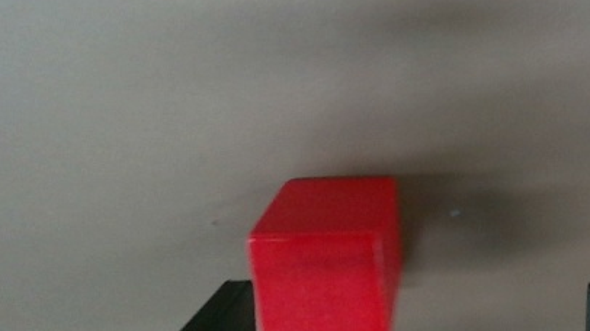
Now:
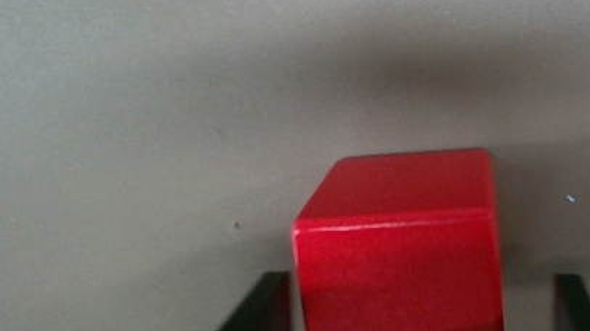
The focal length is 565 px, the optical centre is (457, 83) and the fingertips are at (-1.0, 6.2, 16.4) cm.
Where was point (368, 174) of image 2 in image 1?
[306, 195]
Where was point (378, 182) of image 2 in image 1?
[313, 202]
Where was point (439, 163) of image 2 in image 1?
[357, 189]
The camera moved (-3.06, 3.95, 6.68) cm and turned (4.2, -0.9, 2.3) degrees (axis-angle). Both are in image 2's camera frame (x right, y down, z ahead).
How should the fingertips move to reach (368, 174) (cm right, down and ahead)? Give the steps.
In image 1: (306, 195)
Lens distortion: small
With the camera's turn undone = (306, 195) rotated by (-4.2, 0.9, -2.3) degrees = (318, 244)
Shift in y = 244 − 174 = 70 px
Pixels from centre = 244 − 83 = 161 px
Depth = (focal length × move down − pixels from centre × move ahead) / shift = (565 × 3.95 − 161 × 6.68) / 70 = (2231.75 − 1075.48) / 70 = 1156.27 / 70 = 16.5 cm
Right of the camera = (x − centre x) × depth / focal length = (368 − 457) × 16.5 / 565 = -2.6 cm
Down from the camera = (y − centre y) × depth / focal length = (174 − 83) × 16.5 / 565 = 2.7 cm
Offset = (right, down, depth) − fingertips = (-2.6, 2.7, 16.5) − (-1.0, 6.2, 16.4) = (-1.6, -3.5, 0.1) cm
Would the fingertips close on that exact spot? no
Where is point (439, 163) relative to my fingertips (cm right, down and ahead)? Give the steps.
In image 1: (357, 189)
Lens distortion: small
With the camera's turn undone = (357, 189) rotated by (-4.2, 0.9, -2.3) degrees = (370, 236)
Shift in y = 236 − 163 = 73 px
Pixels from centre = 236 − 83 = 153 px
Depth = (focal length × move down − pixels from centre × move ahead) / shift = (565 × 3.95 − 153 × 6.68) / 73 = (2231.75 − 1022.04) / 73 = 1209.71 / 73 = 16.6 cm
Right of the camera = (x − centre x) × depth / focal length = (439 − 457) × 16.6 / 565 = -0.5 cm
Down from the camera = (y − centre y) × depth / focal length = (163 − 83) × 16.6 / 565 = 2.4 cm
Offset = (right, down, depth) − fingertips = (-0.5, 2.4, 16.6) − (-1.0, 6.2, 16.4) = (0.5, -3.8, 0.2) cm
Would the fingertips close on that exact spot? no
